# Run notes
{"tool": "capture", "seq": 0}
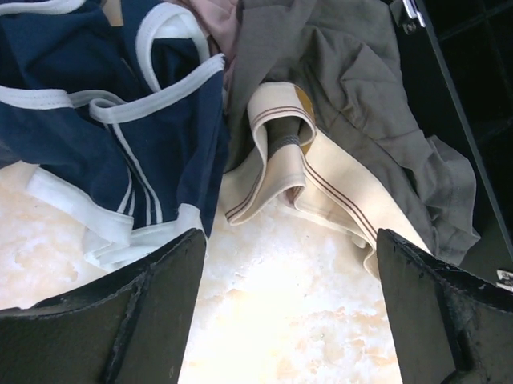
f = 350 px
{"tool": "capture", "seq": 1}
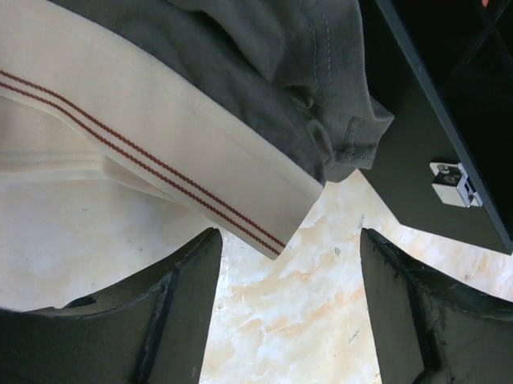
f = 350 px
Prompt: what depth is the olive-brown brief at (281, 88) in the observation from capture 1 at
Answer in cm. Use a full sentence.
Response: In camera coordinates, the olive-brown brief at (281, 88) in the observation from capture 1 has a depth of 12.4 cm.

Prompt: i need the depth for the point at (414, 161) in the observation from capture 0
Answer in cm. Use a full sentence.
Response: The camera sees the point at (414, 161) in the observation from capture 0 at a depth of 22.5 cm.

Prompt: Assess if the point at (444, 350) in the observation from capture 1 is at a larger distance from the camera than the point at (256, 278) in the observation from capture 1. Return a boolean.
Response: False

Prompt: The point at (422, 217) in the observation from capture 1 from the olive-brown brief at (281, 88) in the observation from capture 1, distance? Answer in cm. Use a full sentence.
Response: The vector from the point at (422, 217) in the observation from capture 1 to the olive-brown brief at (281, 88) in the observation from capture 1 has a length of 13.8 cm.

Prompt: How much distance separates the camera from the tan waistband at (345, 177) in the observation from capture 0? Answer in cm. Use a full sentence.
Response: The tan waistband at (345, 177) in the observation from capture 0 lies at roughly 25.5 cm from the camera.

